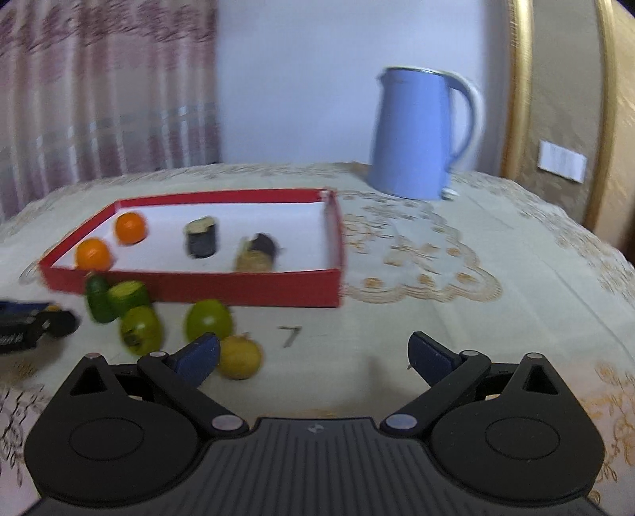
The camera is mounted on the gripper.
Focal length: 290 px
Operator: In this image, which is closer: the surface at <366, 54> or the surface at <262, 147>?
Robot: The surface at <366, 54> is nearer the lens.
Operator: Distance of the surface at <146, 56> from the lens?
Robot: Looks like 0.811m.
Operator: Camera-to-surface at <249, 127> range?
Robot: I'd estimate 1.230m.
Operator: If I'm looking through this camera, how far away is the surface at <430, 172>?
Robot: That's 0.461m.
Operator: How far is the surface at <139, 353> from me, looking through this camera?
Robot: 0.168m, roughly.
